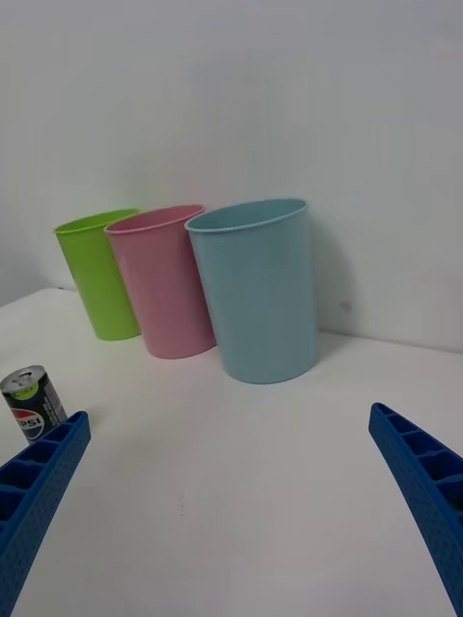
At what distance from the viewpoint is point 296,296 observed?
1.569 feet

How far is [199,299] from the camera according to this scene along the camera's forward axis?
599 mm

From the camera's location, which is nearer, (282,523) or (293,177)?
(282,523)

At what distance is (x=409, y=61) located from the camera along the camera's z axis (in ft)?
1.332

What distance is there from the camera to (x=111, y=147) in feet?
2.400

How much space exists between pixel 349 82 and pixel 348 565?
50.0 centimetres

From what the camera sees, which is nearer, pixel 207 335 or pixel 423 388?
pixel 423 388

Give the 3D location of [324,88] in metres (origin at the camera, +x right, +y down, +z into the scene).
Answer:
(0.121, -0.279, 0.468)

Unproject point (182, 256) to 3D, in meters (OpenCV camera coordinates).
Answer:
(-0.066, -0.081, 0.561)

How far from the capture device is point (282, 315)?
0.479m

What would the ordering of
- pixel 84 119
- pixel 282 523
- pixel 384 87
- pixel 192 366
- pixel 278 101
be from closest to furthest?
pixel 282 523 → pixel 384 87 → pixel 278 101 → pixel 192 366 → pixel 84 119

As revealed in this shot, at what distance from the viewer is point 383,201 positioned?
48.6 cm

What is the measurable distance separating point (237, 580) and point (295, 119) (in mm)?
523

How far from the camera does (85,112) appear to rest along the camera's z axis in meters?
0.730

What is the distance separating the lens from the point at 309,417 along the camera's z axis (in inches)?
17.65

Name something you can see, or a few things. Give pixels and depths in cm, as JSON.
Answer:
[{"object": "pink bin", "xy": [164, 280], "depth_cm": 56.9}, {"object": "lime green bin", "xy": [98, 271], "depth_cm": 67.7}, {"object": "light blue bin", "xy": [258, 289], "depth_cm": 46.0}]

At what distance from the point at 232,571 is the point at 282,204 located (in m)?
0.441

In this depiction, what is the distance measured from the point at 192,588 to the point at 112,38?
0.761m
